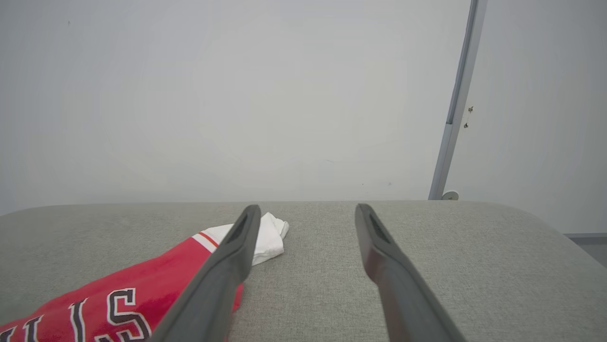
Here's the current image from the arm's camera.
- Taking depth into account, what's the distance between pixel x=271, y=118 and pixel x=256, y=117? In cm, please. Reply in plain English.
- The Euclidean distance from pixel x=271, y=118 to pixel x=256, y=117 measures 3.3 cm.
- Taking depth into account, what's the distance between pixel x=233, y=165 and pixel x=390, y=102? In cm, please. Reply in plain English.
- The Euclidean distance from pixel x=233, y=165 to pixel x=390, y=102 measures 38.9 cm.
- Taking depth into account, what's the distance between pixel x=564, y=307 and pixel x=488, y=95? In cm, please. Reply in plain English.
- The Euclidean distance from pixel x=564, y=307 to pixel x=488, y=95 measures 48.3 cm.
